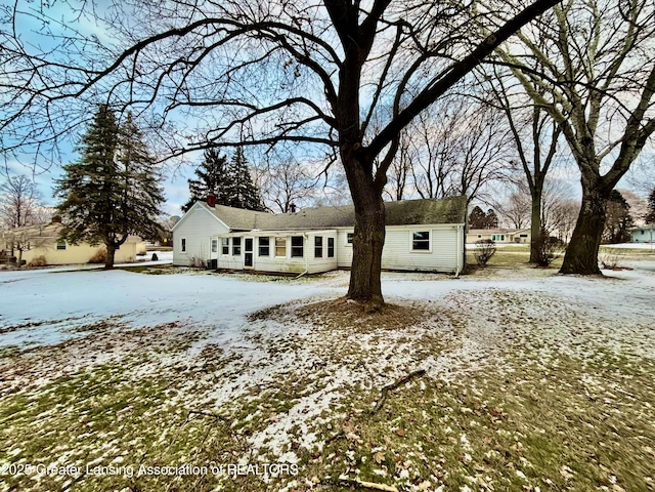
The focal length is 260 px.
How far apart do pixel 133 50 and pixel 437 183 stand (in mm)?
23651

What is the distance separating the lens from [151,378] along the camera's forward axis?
11.3 ft

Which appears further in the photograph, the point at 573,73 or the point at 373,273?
the point at 573,73

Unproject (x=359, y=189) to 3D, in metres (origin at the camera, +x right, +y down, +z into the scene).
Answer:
(0.71, -1.24, 5.77)

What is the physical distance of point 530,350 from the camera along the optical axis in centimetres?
410

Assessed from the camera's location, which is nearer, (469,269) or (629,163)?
(629,163)

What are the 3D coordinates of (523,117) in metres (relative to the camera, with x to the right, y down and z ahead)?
(9.13, -5.99, 12.27)

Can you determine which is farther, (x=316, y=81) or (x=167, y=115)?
(x=316, y=81)

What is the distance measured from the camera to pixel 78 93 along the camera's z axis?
13.7ft

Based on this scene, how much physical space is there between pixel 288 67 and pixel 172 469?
682 centimetres

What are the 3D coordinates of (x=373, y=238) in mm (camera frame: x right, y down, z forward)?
(1011, -170, 5848)

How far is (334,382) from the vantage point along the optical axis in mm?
3234

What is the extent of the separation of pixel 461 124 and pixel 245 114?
6.31m

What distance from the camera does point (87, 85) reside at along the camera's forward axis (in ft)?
13.9

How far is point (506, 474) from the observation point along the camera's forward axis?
1951 millimetres

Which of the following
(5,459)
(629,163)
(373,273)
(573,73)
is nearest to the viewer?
(5,459)

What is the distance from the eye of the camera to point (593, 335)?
457 cm

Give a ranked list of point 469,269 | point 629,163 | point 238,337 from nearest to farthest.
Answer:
1. point 238,337
2. point 629,163
3. point 469,269

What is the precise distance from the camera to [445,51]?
479 cm

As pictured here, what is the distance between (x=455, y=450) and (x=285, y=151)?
6.57 m

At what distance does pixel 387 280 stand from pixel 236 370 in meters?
8.98

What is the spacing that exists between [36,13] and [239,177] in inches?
1147

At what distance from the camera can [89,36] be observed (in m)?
3.95
